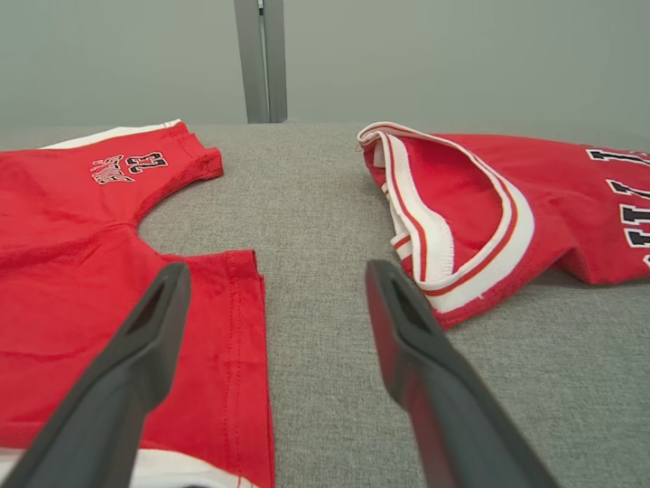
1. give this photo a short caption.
red sportswear in front of a gripper
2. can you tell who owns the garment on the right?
no, the photo doesn't show who it belongs to.
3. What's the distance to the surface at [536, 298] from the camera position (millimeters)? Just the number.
241
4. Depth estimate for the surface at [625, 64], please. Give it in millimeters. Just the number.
646
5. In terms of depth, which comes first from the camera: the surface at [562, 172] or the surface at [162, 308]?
surface at [162, 308]
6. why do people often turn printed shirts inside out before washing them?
it helps keep the print from fading or cracking.
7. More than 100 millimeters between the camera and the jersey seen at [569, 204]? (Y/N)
Y
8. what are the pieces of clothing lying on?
a grey fabric-like surface
